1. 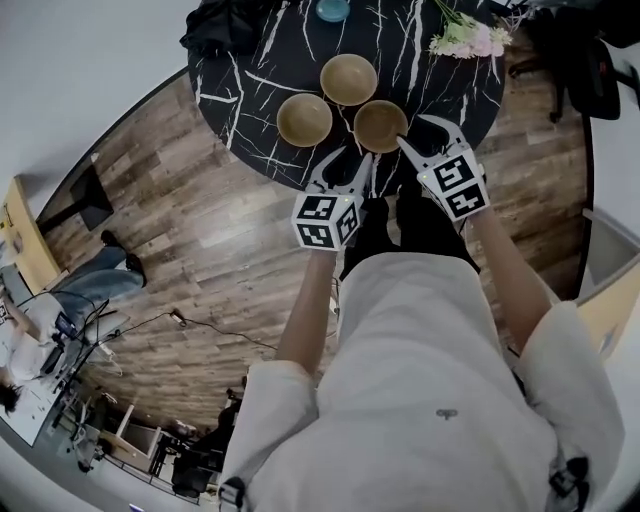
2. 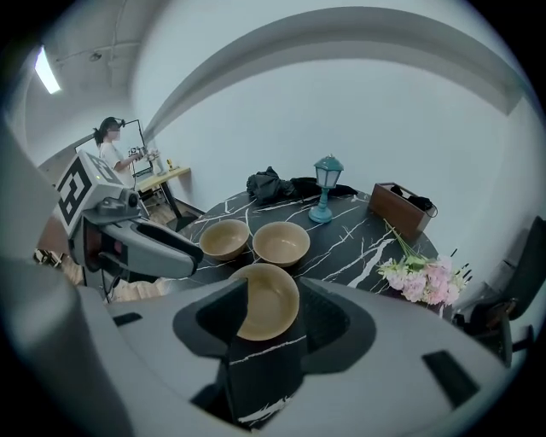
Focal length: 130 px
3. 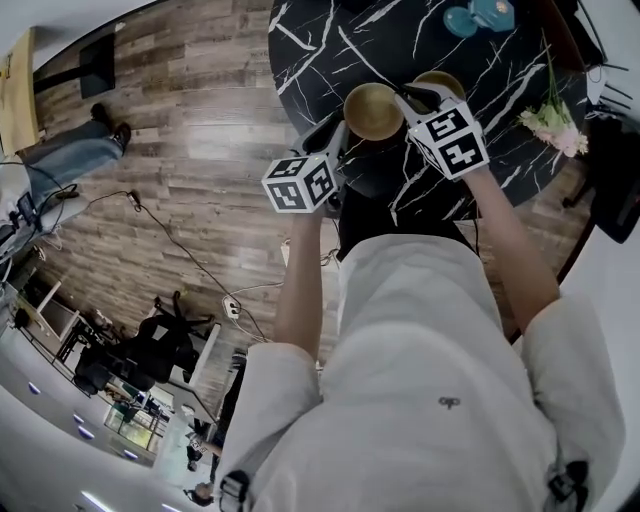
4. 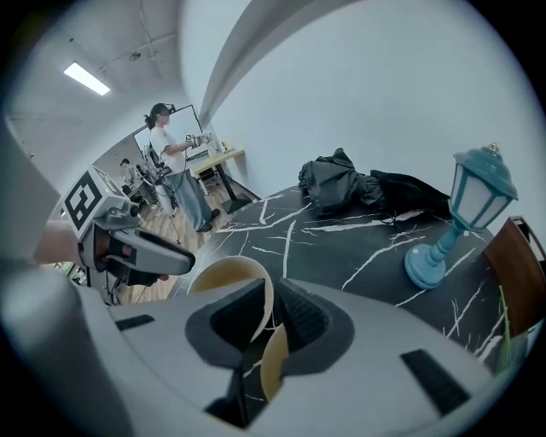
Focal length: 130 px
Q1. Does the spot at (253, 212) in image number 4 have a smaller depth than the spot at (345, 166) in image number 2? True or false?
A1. true

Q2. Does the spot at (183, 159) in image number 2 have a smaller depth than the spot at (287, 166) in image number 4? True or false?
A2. false

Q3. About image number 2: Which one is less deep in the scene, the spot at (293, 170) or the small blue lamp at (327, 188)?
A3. small blue lamp at (327, 188)

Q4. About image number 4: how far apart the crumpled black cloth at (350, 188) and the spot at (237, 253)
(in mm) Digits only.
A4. 265

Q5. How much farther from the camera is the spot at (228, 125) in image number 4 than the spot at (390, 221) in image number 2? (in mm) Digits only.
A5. 979

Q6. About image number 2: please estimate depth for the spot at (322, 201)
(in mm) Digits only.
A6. 363

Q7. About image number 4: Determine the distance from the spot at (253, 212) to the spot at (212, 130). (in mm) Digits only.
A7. 2504

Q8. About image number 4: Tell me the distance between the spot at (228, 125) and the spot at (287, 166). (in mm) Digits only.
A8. 1098

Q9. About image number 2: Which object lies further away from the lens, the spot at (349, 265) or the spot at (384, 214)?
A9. spot at (384, 214)

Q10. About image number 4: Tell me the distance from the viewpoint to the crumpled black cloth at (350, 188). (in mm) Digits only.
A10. 240

